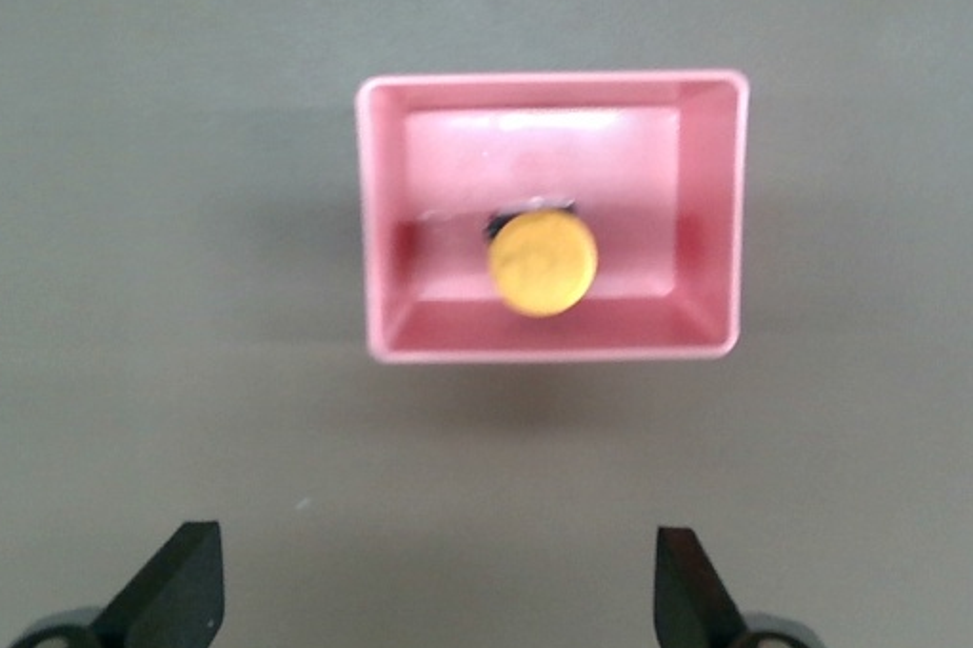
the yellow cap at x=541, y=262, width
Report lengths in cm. 4.0 cm
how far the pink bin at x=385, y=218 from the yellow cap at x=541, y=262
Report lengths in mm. 70 mm
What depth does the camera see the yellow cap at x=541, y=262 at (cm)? 27.5 cm
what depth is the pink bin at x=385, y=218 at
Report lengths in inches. 11.9 in
